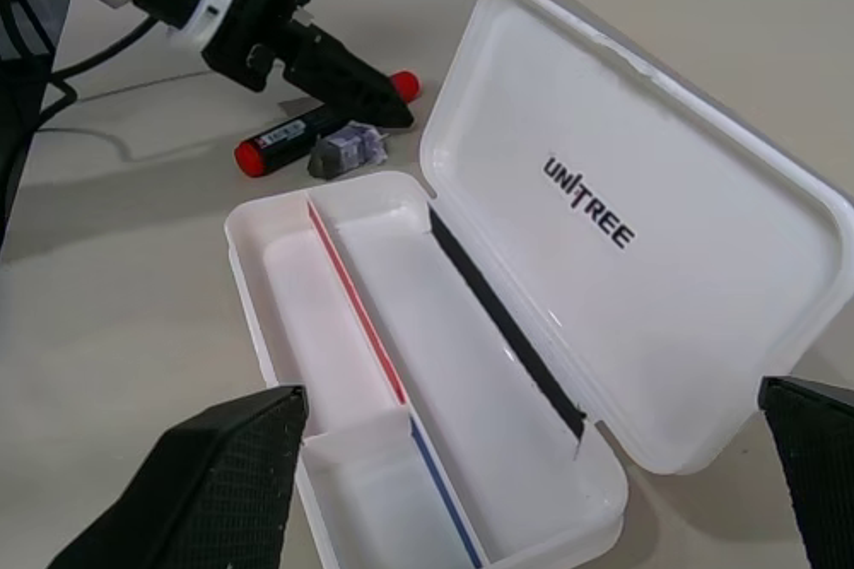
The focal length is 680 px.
Input: How wide should I open the fingers to get around the lid near (668, 258)?
Output: Approx. 8.9 centimetres.
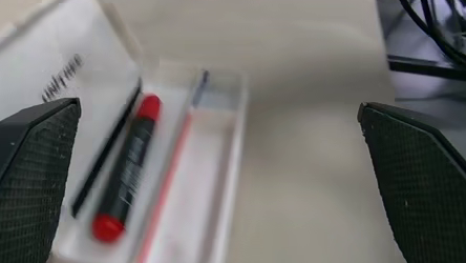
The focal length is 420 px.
Input: How wide should I open the fingers to get around the marker near (112, 214)?
Output: Approx. 1.6 centimetres.
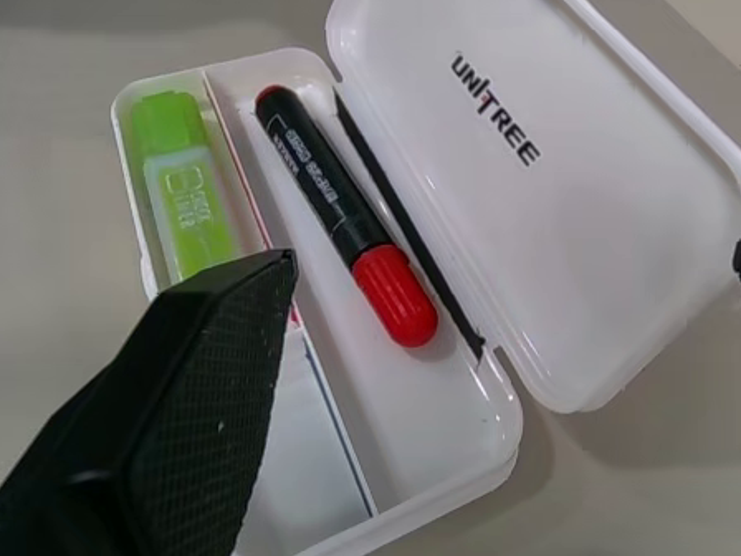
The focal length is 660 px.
Input: How wide should I open the fingers to get around the red marker near (374, 260)?
Output: Approx. 1.6 centimetres.
